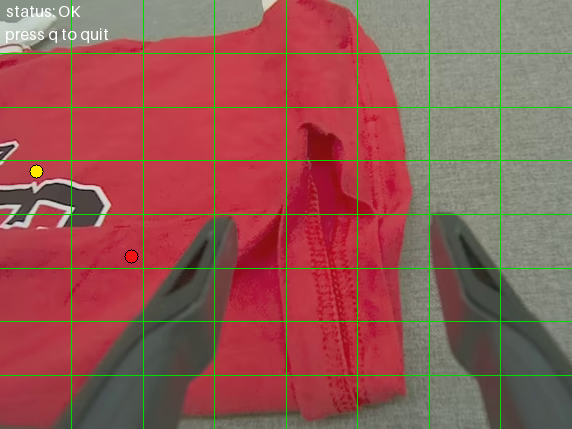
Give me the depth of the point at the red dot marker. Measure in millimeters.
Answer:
206 millimeters
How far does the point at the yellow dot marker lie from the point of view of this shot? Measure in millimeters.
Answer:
262 millimeters
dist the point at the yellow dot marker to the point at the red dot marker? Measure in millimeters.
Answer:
96 millimeters
